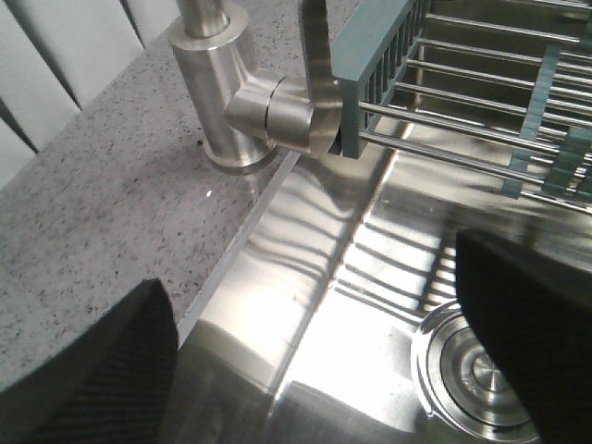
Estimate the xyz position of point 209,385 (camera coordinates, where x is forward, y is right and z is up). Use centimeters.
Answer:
(27.4, -4.5, -10.9)

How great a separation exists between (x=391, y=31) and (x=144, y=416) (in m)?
0.32

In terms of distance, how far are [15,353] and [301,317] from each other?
0.715 ft

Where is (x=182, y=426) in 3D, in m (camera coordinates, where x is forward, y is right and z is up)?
(0.239, -0.053, -0.117)

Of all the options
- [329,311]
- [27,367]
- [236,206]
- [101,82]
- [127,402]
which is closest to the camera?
[127,402]

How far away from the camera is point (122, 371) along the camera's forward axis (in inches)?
3.21

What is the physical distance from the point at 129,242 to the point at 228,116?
10.0 cm

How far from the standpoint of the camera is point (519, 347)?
8.6 centimetres

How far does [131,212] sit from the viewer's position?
0.30 m

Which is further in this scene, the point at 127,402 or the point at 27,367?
the point at 27,367

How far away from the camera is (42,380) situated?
7.8 centimetres

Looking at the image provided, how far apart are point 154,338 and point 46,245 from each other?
9.11 inches

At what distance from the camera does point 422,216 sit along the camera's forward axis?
0.48 metres

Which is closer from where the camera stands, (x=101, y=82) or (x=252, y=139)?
(x=252, y=139)

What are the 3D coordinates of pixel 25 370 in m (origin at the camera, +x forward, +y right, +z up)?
(0.245, -0.138, -0.089)

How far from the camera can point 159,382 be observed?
96mm

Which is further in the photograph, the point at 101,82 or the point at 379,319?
the point at 379,319

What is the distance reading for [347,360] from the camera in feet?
1.32

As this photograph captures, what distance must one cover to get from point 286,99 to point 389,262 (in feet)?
0.85

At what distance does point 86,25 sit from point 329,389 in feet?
1.11

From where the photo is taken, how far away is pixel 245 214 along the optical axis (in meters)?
0.29

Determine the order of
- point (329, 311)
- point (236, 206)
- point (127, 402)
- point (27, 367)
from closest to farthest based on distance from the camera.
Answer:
1. point (127, 402)
2. point (27, 367)
3. point (236, 206)
4. point (329, 311)

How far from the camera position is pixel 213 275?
26.9cm
